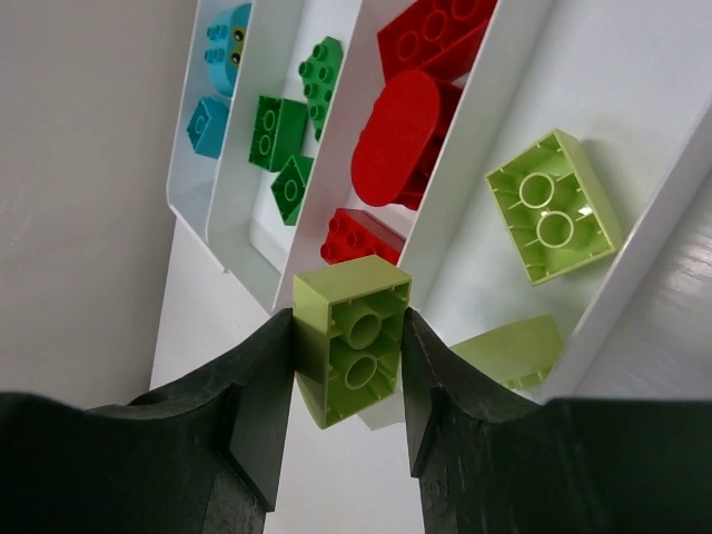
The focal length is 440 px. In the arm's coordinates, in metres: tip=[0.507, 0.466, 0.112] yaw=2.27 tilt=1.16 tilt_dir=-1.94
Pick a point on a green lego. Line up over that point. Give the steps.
Green lego: pixel (349, 303)
Going straight down, the gripper lands at: (478, 313)
Error right in the picture ≈ 0.019 m (measured parallel to the ground, though from here the point appears left of the landing spot)
Error up in the picture ≈ 0.007 m
Picture right, in the arm's axes = (cos(yaw), sin(yaw)) = (cos(2.27), sin(2.27)) = (-0.644, 0.765)
Picture up, in the arm's axes = (-sin(yaw), cos(yaw)) = (-0.765, -0.644)
Move = error right * picture right + error up * picture up = 0.019 * (-0.644, 0.765) + 0.007 * (-0.765, -0.644) = (-0.018, 0.010) m
New position = tip + move = (0.507, 0.466) + (-0.018, 0.010) = (0.489, 0.476) m
Length of the move = sqrt((-0.018)^2 + 0.010^2) = 0.021 m
Lined up already (within 0.02 m)? 0.021 >= 0.02, so no
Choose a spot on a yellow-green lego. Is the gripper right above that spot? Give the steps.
Yellow-green lego: pixel (517, 353)
Going straight down, the gripper lands at: (478, 313)
Error right in the picture ≈ 0.036 m
Error up in the picture ≈ -0.012 m
Picture right, in the arm's axes = (cos(yaw), sin(yaw)) = (cos(2.27), sin(2.27)) = (-0.644, 0.765)
Picture up, in the arm's axes = (-sin(yaw), cos(yaw)) = (-0.765, -0.644)
Move = error right * picture right + error up * picture up = 0.036 * (-0.644, 0.765) + (-0.012) * (-0.765, -0.644) = (-0.014, 0.035) m
New position = tip + move = (0.507, 0.466) + (-0.014, 0.035) = (0.493, 0.501) m
Length of the move = sqrt((-0.014)^2 + 0.035^2) = 0.038 m
Lined up (within 0.02 m)? 0.038 >= 0.02, so no
